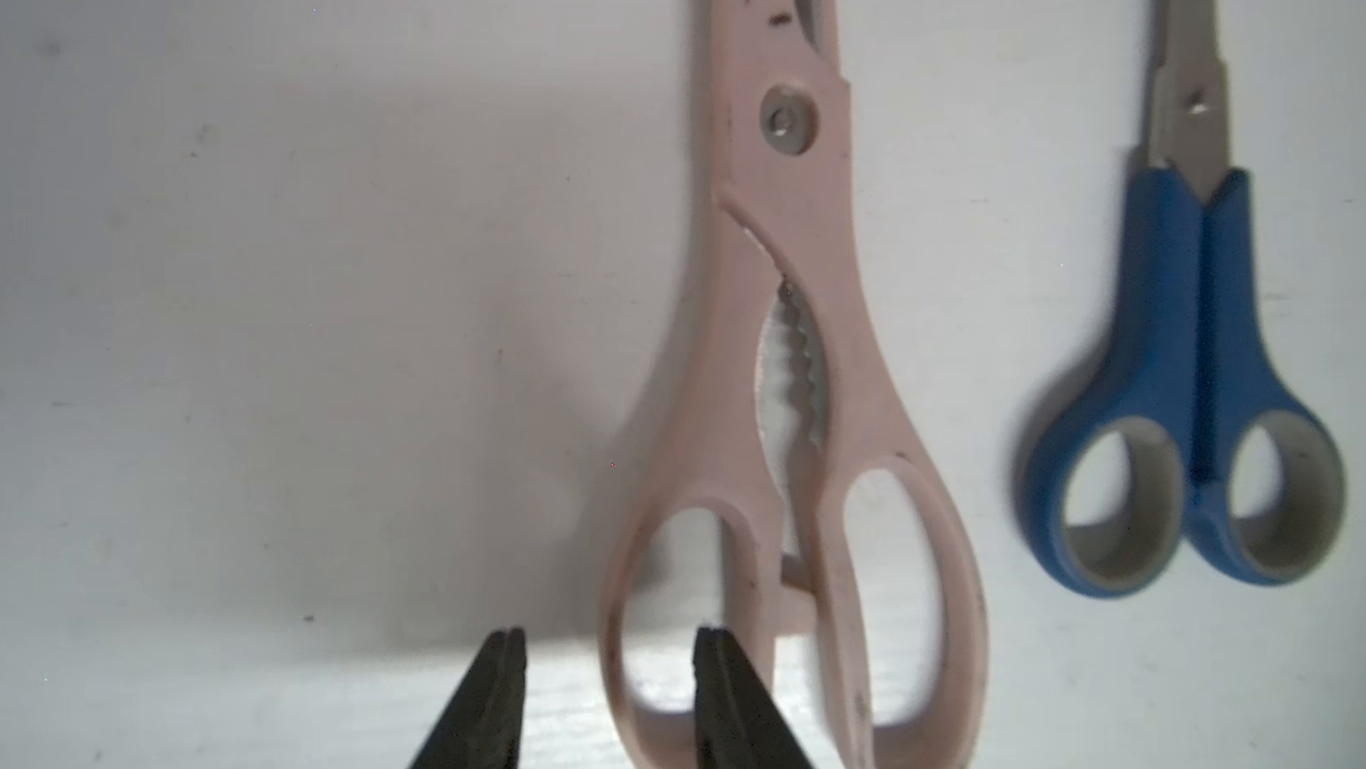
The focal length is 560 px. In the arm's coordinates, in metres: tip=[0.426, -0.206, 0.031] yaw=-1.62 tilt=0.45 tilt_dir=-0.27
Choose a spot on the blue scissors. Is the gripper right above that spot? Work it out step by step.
Blue scissors: at (1188, 388)
Going straight down, the gripper lands at: (606, 618)
Offset right in the picture ≈ 0.111 m
Offset up in the picture ≈ 0.040 m
Picture right, in the arm's axes = (cos(yaw), sin(yaw)) = (cos(-1.62), sin(-1.62)) = (-0.049, -0.999)
Picture up, in the arm's axes = (-sin(yaw), cos(yaw)) = (0.999, -0.049)
Move = offset right × picture right + offset up × picture up = 0.111 × (-0.049, -0.999) + 0.040 × (0.999, -0.049) = (0.035, -0.113) m
New position = tip + move = (0.426, -0.206) + (0.035, -0.113) = (0.461, -0.319) m
Distance to move = √(0.035² + (-0.113)²) = 0.118 m
Lined up (within 0.02 m)? 0.118 ≥ 0.02, so no
